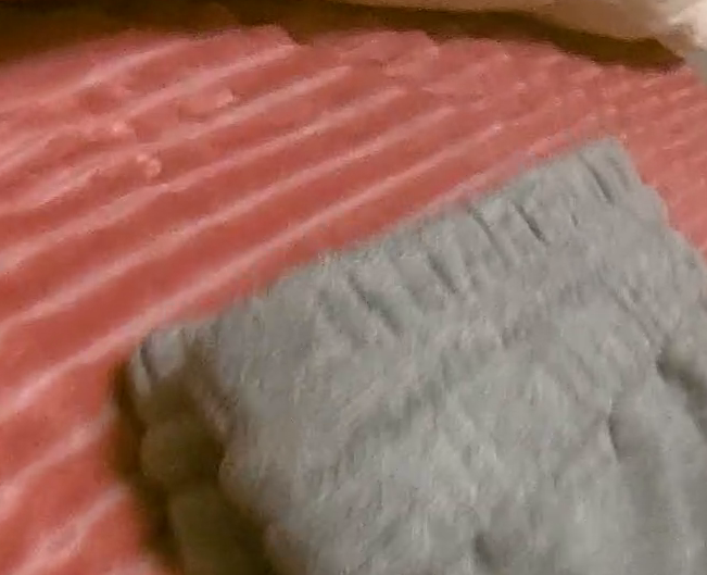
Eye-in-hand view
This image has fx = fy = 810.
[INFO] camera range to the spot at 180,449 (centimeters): 14.6
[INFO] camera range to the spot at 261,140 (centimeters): 22.6
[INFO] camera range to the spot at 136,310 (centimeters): 17.2
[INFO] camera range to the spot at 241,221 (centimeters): 20.5
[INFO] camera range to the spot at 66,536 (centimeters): 13.7
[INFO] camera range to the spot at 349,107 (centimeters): 26.0
